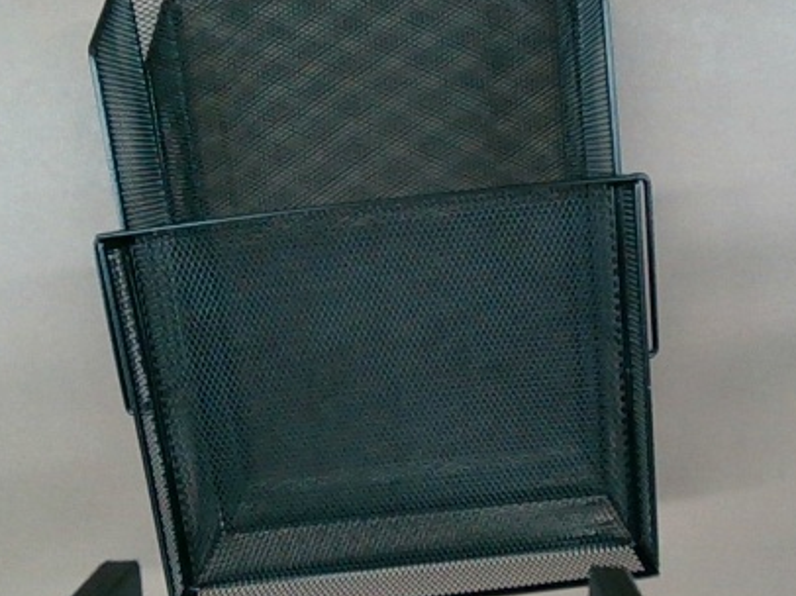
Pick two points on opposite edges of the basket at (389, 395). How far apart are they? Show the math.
Actual size ≈ 25.0 cm
Edges: (137, 429), (648, 373)
Size in pixels = sqrt((648 - 137)^2 + (429 - 373)^2) = 514 px
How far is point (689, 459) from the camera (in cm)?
52.4
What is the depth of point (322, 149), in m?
0.48
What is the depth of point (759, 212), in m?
0.49
